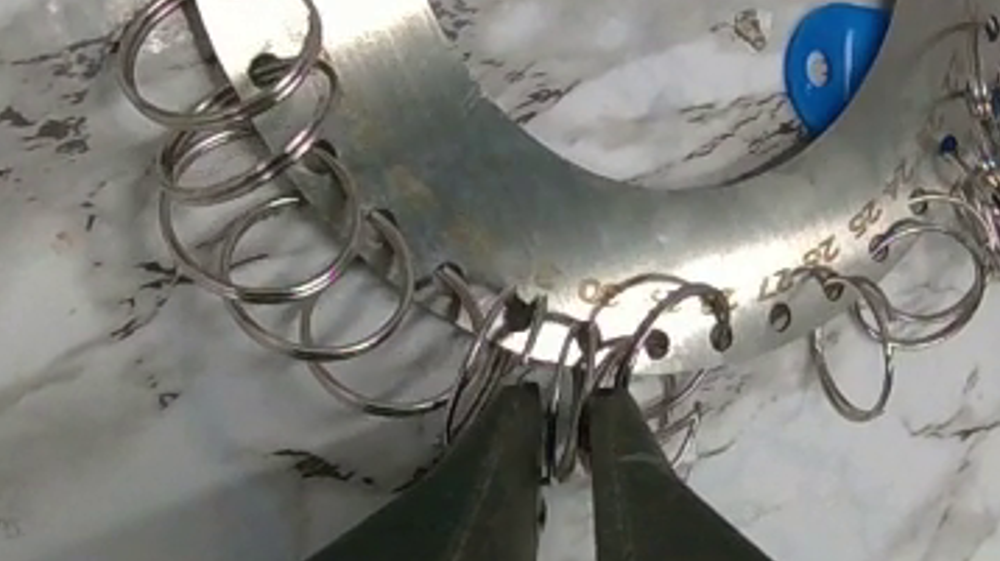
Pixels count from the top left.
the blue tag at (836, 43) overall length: 2.1 centimeters.
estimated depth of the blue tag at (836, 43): 17.8 centimeters.
